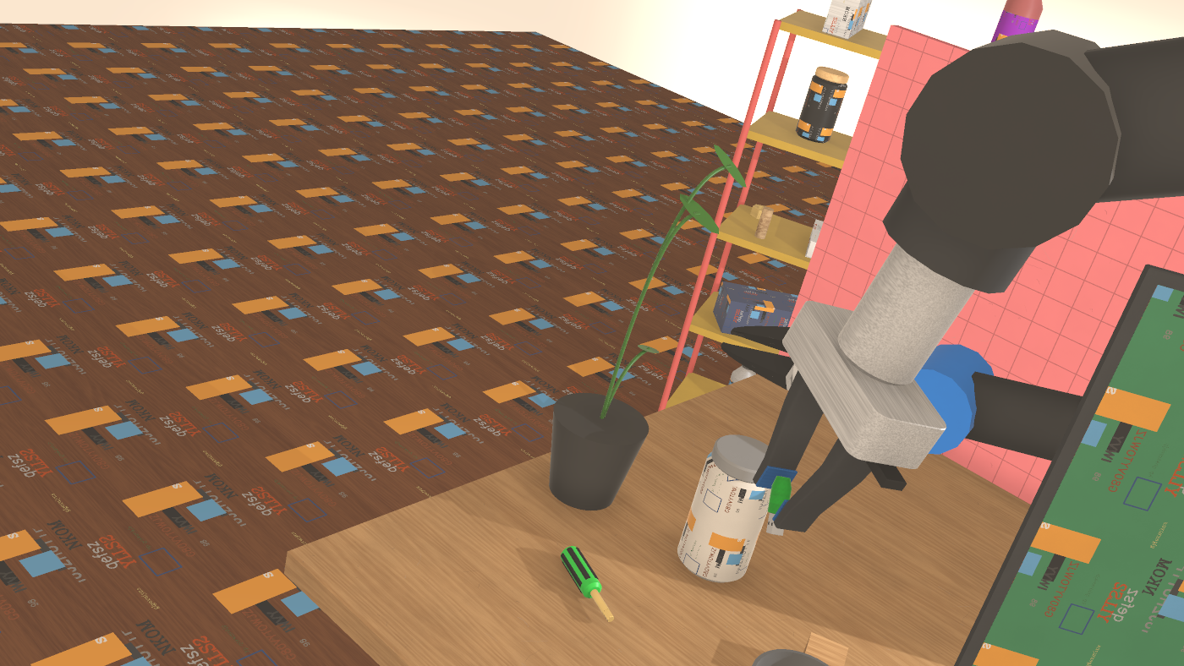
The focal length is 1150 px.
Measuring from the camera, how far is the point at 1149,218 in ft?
4.326

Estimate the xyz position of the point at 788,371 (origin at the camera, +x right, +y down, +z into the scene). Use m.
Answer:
(0.225, 0.044, 1.319)

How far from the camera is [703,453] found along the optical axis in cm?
139.6

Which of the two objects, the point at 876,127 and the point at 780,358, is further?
the point at 876,127

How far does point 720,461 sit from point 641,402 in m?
1.924

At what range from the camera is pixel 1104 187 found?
1.641 feet

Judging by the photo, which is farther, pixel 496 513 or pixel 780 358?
pixel 780 358

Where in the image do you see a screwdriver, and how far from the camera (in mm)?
[584, 578], 1094 mm

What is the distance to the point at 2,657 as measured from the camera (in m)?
1.798

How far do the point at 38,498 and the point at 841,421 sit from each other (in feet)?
6.413

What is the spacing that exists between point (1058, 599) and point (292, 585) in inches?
62.07

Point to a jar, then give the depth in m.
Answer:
[726, 511], 1.126 m

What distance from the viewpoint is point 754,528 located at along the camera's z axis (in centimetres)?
114.1

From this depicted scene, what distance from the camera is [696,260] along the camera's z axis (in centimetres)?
409.7

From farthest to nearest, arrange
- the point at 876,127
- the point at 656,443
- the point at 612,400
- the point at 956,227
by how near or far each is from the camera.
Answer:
1. the point at 876,127
2. the point at 656,443
3. the point at 612,400
4. the point at 956,227

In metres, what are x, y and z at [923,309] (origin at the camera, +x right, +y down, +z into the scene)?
(0.168, -0.012, 0.583)

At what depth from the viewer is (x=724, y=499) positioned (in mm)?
1122

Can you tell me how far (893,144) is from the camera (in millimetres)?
1507

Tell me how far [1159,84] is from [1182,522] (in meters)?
0.398
